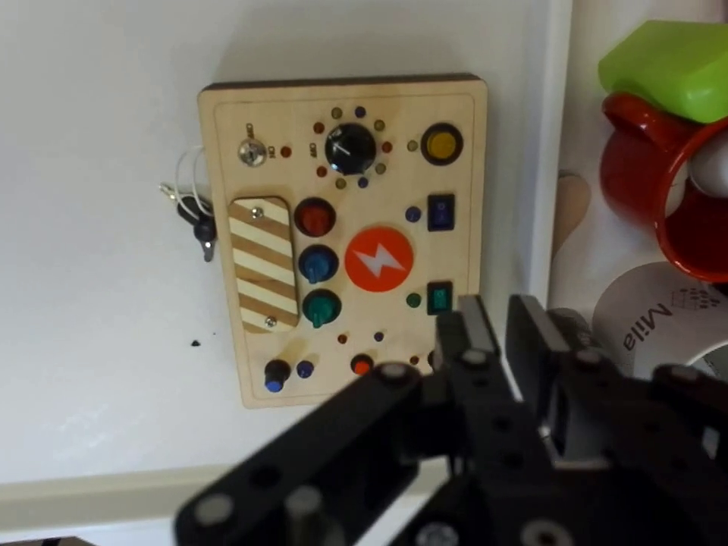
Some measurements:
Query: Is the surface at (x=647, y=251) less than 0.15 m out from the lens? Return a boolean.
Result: false
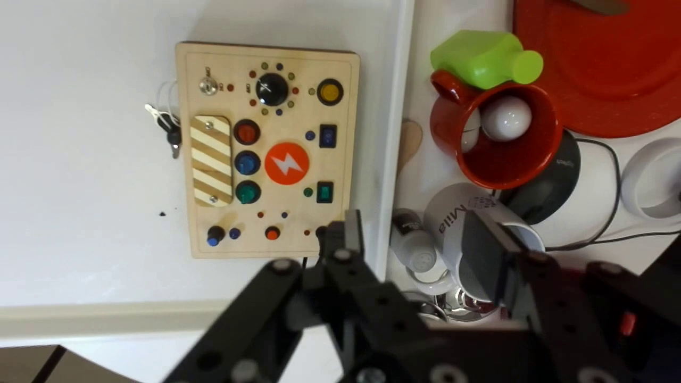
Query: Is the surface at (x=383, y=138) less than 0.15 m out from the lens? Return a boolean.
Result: false
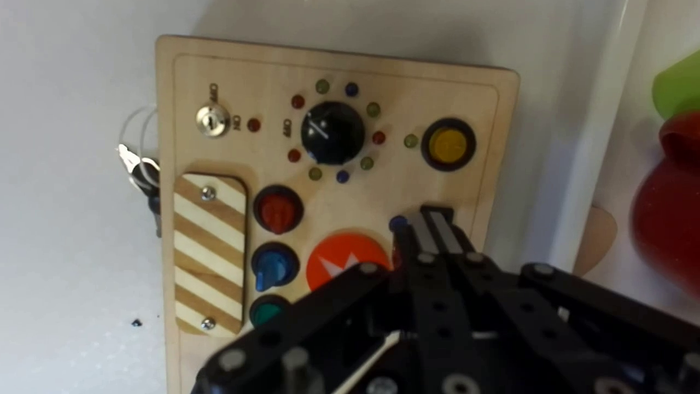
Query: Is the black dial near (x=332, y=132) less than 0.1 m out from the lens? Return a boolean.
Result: false
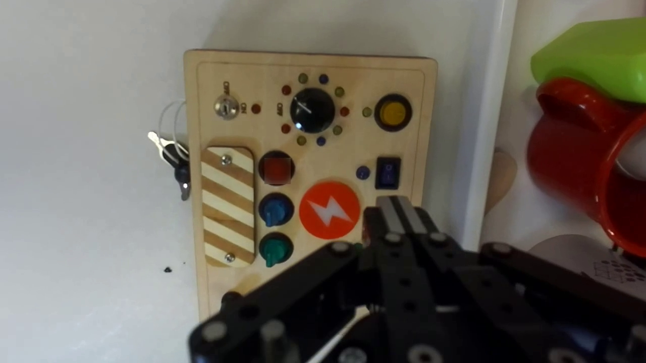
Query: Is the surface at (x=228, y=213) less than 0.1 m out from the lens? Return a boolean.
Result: false
